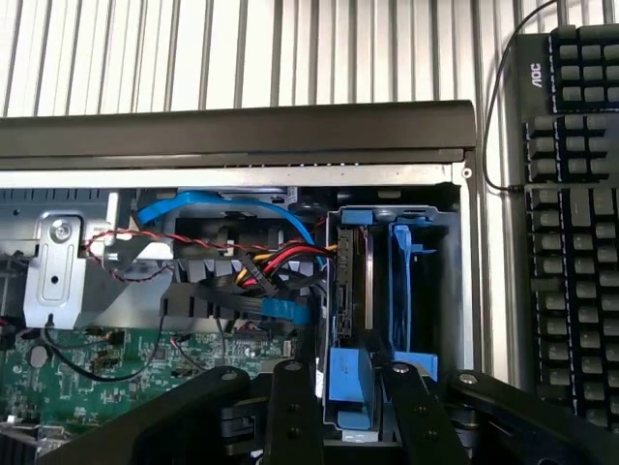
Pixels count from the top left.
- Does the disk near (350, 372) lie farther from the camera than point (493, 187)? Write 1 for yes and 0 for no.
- 0
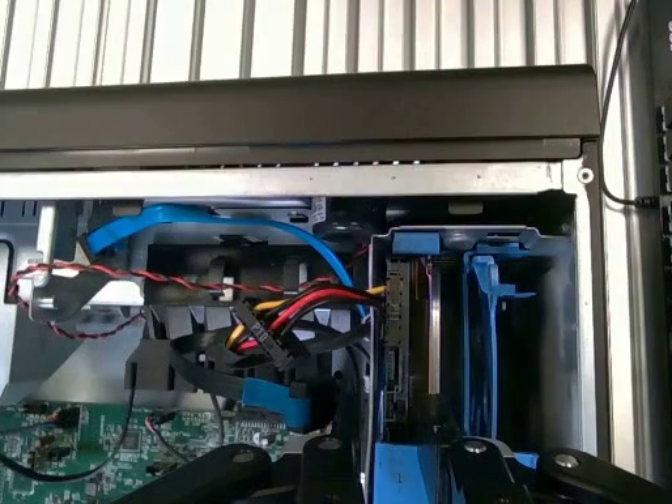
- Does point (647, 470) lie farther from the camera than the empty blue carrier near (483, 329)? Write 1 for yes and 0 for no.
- 1
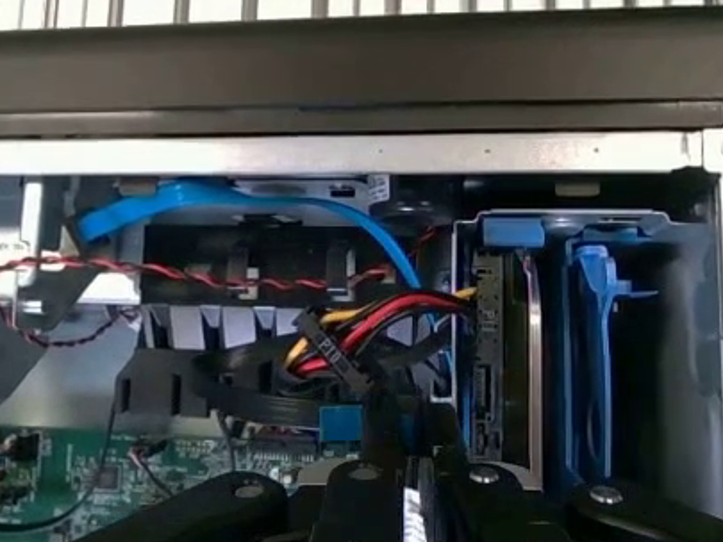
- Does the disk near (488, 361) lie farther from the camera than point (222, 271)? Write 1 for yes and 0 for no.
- 0
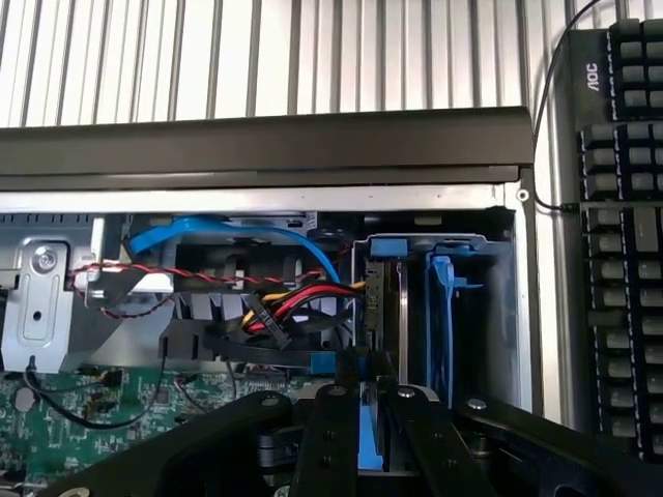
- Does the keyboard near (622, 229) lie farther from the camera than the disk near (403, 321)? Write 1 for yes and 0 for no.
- 1
